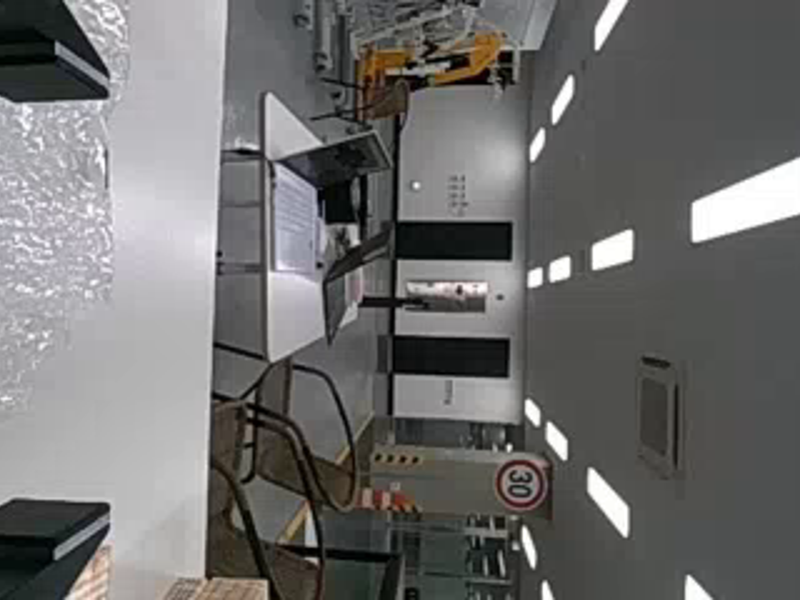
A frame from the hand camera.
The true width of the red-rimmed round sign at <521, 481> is 1.5 ft.
